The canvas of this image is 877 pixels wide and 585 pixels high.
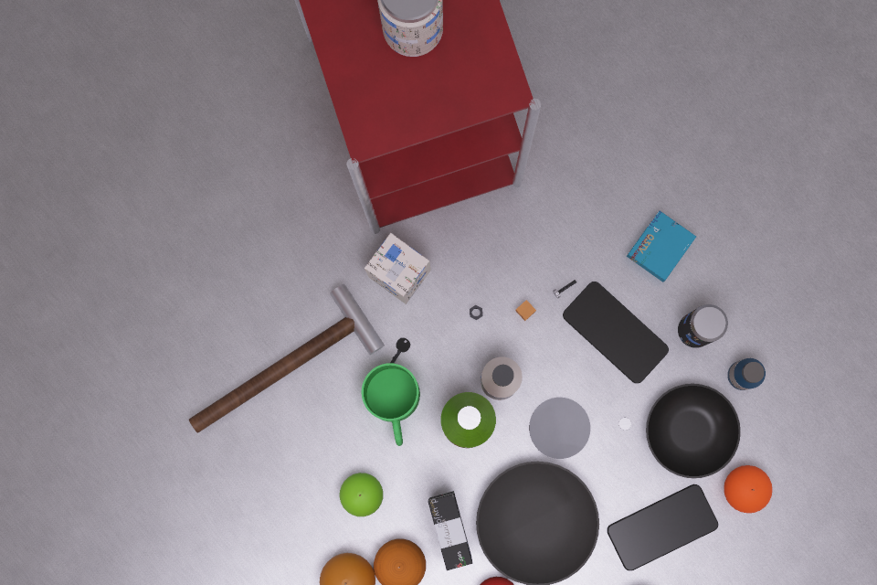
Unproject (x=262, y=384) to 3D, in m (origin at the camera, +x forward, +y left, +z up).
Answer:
(2.291, 0.260, -0.136)

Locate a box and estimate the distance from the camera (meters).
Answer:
[397,268], 2.211 meters

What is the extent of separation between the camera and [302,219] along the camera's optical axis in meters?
2.341

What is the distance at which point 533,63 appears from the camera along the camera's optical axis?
7.750 ft

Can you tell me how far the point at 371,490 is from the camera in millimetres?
2242

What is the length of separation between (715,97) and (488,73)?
2.116ft

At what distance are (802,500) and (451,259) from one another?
24.84 inches

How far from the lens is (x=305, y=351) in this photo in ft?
7.528

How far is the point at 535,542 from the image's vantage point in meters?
2.283

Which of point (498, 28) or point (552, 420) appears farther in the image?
point (552, 420)

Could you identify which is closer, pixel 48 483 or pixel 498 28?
pixel 498 28

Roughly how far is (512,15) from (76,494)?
97.6cm

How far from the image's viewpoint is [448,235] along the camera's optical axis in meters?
2.336

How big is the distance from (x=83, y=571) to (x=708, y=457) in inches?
36.96

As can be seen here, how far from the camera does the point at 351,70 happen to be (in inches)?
71.82

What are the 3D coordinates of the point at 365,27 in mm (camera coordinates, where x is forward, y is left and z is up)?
(1829, 86, 312)

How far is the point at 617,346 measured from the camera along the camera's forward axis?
2.308 metres

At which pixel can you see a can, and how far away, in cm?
[702,326], 218.3 cm
